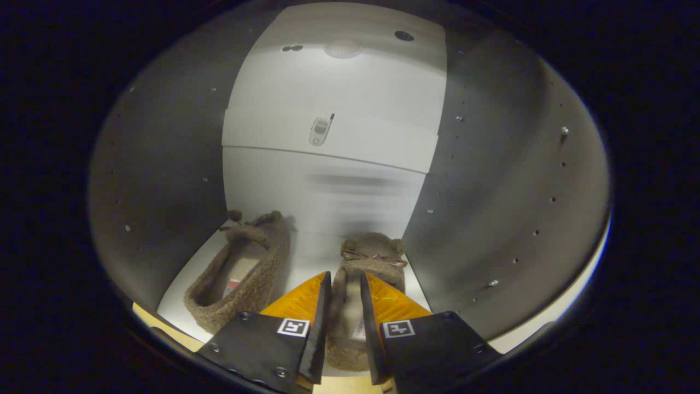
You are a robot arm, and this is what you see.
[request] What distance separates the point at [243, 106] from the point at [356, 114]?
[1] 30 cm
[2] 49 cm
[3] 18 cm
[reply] [3] 18 cm
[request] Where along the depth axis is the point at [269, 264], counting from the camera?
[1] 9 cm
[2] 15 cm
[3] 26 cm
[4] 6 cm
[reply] [2] 15 cm
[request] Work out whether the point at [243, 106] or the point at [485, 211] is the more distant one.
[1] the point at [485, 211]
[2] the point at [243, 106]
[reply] [2] the point at [243, 106]
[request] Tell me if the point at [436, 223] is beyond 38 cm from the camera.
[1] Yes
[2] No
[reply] [2] No
